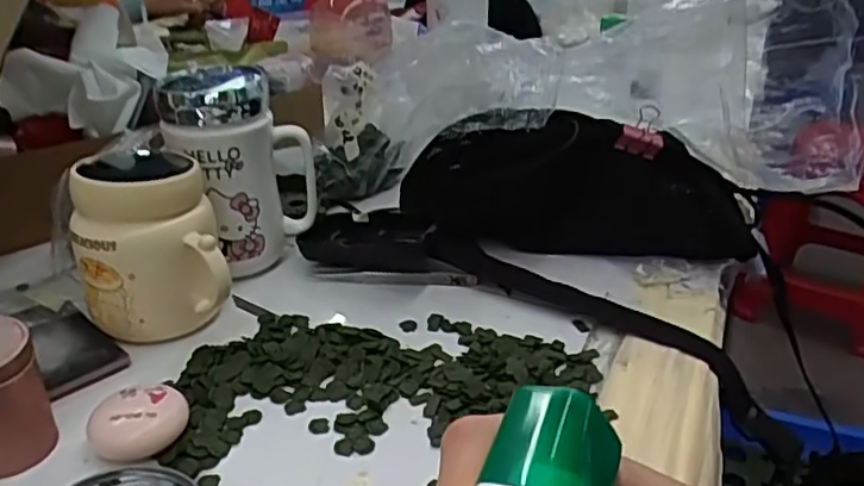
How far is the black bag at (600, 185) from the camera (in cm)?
54.5
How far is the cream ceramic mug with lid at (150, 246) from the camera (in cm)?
45.7
